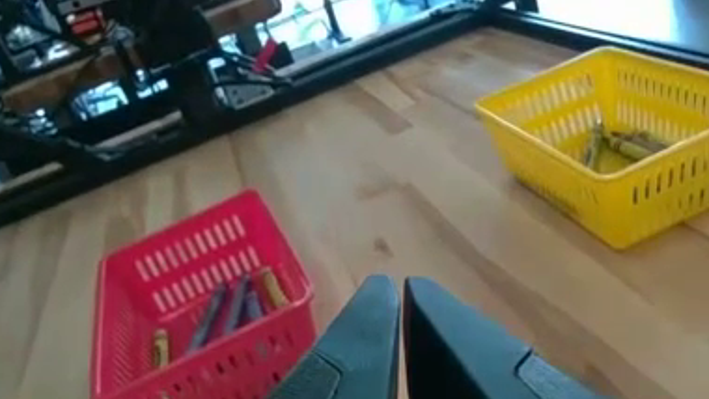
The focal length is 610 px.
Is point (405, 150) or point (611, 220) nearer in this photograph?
point (611, 220)

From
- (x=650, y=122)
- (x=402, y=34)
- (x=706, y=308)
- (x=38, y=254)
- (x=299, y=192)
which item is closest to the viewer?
(x=706, y=308)

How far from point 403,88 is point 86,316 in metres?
0.387

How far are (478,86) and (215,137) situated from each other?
0.314 m

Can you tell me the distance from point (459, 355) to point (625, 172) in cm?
24.7

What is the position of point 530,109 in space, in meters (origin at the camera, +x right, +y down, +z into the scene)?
(0.122, -0.063, 0.423)

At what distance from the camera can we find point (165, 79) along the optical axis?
0.682m

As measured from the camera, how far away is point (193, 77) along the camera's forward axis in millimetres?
690

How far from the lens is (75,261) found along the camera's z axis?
544 millimetres

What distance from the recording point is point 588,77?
1.402 feet

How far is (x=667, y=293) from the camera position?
0.960 ft

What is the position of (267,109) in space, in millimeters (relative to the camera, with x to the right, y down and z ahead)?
(-103, -108, 725)

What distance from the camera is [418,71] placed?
69.2 cm

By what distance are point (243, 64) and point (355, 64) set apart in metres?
0.136

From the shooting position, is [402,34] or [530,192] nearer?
[530,192]

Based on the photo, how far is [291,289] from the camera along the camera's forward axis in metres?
0.350

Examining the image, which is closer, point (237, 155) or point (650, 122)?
point (650, 122)

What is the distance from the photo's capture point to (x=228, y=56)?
71.0cm

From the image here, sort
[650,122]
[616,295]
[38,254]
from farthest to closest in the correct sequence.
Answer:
1. [38,254]
2. [650,122]
3. [616,295]

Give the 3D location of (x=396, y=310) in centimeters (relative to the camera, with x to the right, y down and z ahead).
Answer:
(0.6, 1.6, 9.0)

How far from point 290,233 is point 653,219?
25.2 centimetres

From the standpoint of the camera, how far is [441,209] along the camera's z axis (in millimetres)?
423

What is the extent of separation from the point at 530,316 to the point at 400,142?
0.261 metres
